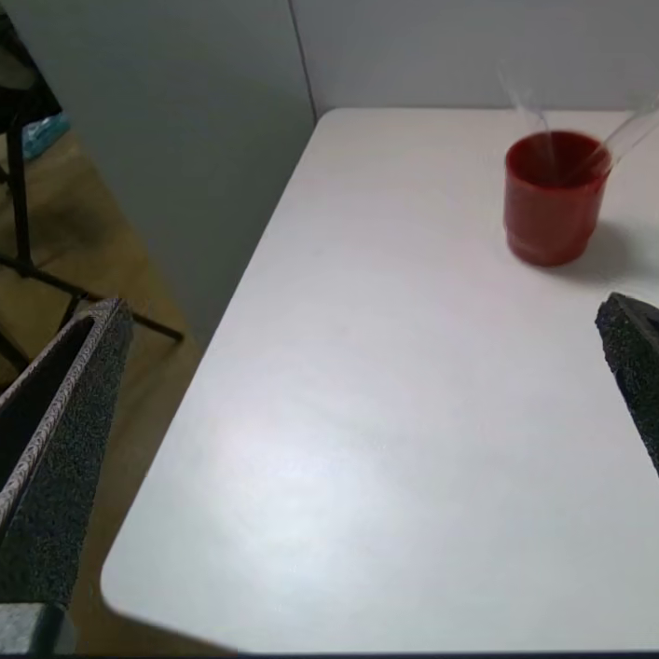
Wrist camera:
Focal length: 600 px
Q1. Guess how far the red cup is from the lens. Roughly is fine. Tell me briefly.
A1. Close to 462 mm.

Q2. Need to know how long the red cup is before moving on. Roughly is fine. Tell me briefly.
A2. Around 111 mm, longest side.

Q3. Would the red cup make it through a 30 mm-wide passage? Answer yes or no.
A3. No

